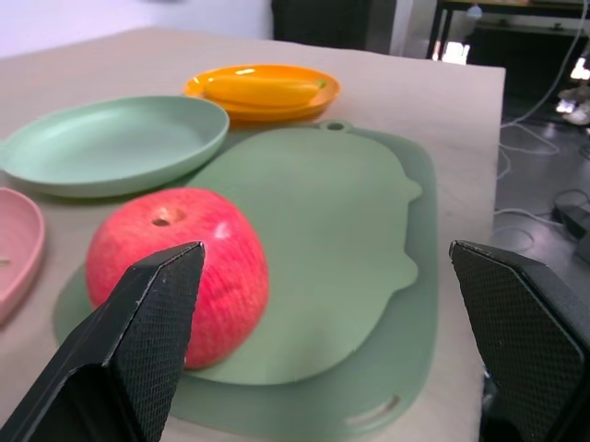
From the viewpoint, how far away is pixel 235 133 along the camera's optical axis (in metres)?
0.377

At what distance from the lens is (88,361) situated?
0.056m

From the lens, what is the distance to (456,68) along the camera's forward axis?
2.076 ft

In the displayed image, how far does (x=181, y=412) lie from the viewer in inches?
6.03

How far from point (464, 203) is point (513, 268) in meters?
0.232

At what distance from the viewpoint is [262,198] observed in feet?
0.920

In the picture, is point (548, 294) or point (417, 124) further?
point (417, 124)

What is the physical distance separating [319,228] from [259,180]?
0.077 meters

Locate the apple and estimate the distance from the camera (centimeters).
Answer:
[229,276], 14.3 centimeters

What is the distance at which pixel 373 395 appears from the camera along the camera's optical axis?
0.161m

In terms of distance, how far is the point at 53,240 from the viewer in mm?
241

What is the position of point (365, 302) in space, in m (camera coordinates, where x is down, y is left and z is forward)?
(0.043, -0.039, 0.201)

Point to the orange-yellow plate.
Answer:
(268,105)

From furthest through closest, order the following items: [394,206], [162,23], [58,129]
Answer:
[162,23], [58,129], [394,206]

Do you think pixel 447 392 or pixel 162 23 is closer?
pixel 447 392

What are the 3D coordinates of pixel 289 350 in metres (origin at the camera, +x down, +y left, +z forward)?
(0.061, 0.003, 0.176)

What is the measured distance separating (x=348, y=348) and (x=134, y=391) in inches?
5.19

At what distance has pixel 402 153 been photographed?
0.348 m

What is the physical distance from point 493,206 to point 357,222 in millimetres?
118
